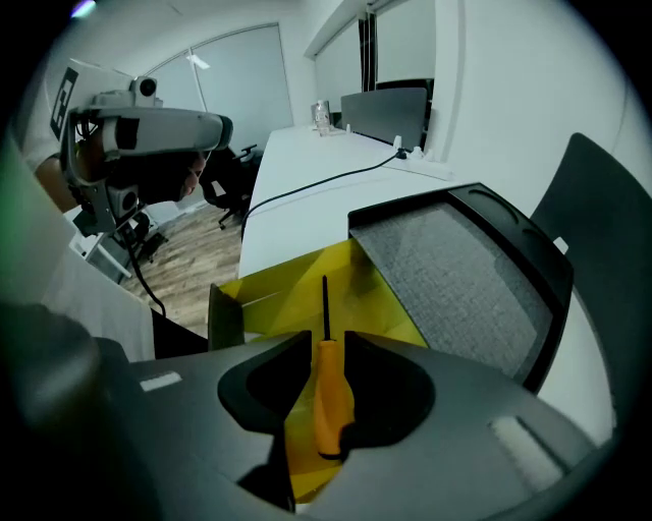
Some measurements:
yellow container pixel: (x=295, y=286)
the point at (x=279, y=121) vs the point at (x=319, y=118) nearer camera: the point at (x=319, y=118)
